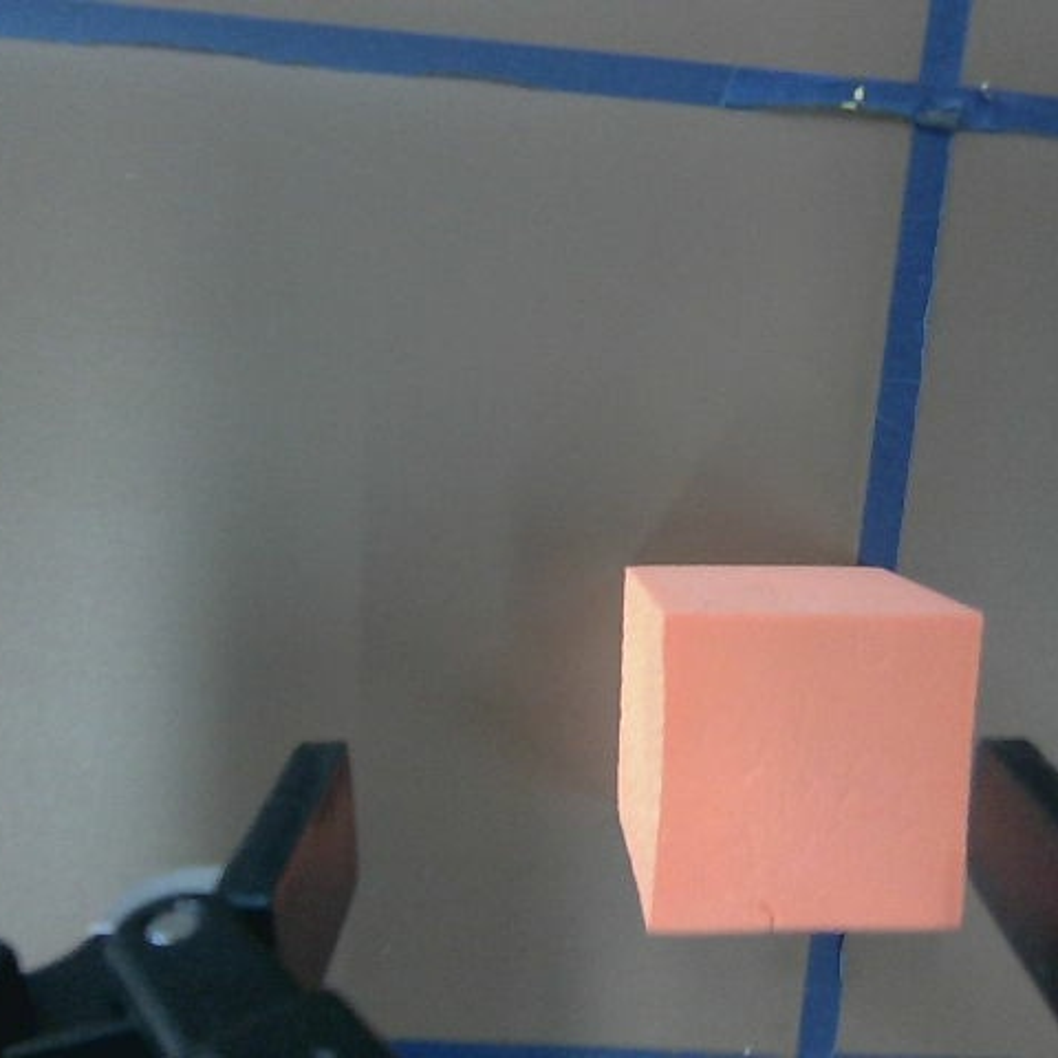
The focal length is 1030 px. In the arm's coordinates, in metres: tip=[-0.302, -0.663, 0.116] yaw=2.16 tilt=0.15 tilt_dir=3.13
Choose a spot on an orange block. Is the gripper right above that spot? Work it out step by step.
Orange block: pixel (799, 699)
Spot straight below the gripper: (616, 671)
Offset right in the picture: about 0.030 m
Offset up in the picture: about 0.004 m
Picture right, in the arm's axes = (cos(yaw), sin(yaw)) = (cos(2.16), sin(2.16)) = (-0.556, 0.831)
Picture up, in the arm's axes = (-sin(yaw), cos(yaw)) = (-0.831, -0.556)
Move = offset right * picture right + offset up * picture up = 0.030 * (-0.556, 0.831) + 0.004 * (-0.831, -0.556) = (-0.020, 0.023) m
Target = tip + move = (-0.302, -0.663) + (-0.020, 0.023) = (-0.322, -0.640) m
Distance to move = sqrt((-0.020)^2 + 0.023^2) = 0.030 m
Lined up (within 0.02 m)? 0.030 >= 0.02, so no
